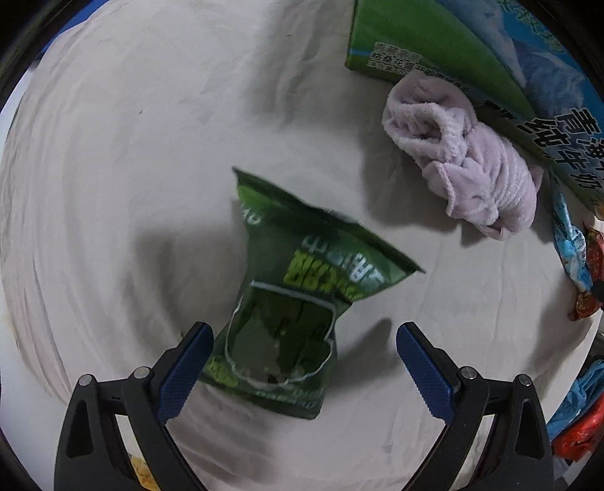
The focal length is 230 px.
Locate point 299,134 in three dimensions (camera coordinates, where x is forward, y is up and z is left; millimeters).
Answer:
(102, 60, 2)

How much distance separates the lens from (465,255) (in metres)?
0.098

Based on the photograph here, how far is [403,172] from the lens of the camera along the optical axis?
0.101 m

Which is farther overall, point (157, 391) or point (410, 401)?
point (410, 401)

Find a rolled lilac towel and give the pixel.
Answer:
(468, 159)

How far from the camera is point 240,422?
0.108 meters

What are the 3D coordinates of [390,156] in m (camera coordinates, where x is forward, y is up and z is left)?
(0.101, 0.050, -0.043)

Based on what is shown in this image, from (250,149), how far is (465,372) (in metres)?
0.134

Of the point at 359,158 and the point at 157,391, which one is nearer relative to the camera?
the point at 157,391

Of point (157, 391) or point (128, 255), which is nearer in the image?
point (157, 391)

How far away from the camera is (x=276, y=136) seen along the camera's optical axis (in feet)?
0.338

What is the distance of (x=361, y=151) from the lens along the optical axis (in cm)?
10.1

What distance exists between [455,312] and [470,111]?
99 mm

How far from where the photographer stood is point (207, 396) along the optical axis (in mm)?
105

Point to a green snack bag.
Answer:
[298,287]

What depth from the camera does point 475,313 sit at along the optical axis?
9.8 centimetres

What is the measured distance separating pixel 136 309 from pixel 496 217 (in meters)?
0.198

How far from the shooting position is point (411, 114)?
0.251ft

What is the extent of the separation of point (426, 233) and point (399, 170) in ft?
0.110
